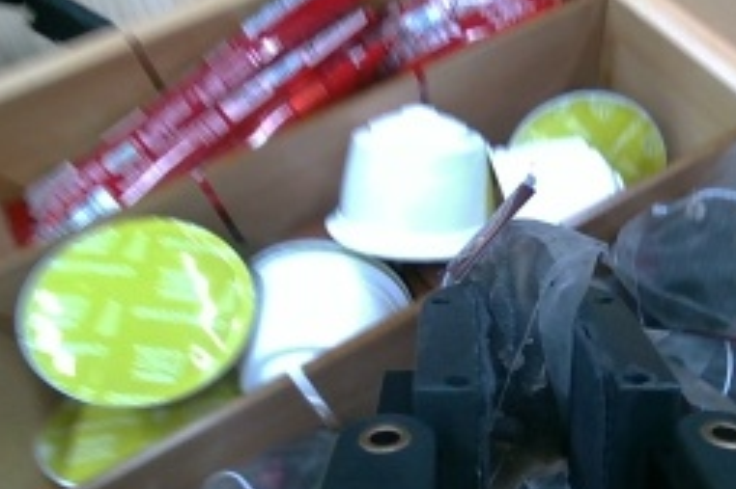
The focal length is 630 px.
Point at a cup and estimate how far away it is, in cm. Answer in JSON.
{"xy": [410, 212], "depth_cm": 16.8}
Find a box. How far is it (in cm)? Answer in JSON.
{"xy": [670, 33], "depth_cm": 18.6}
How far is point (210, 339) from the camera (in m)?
0.155
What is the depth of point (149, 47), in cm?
20.7
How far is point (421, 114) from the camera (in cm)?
17.5
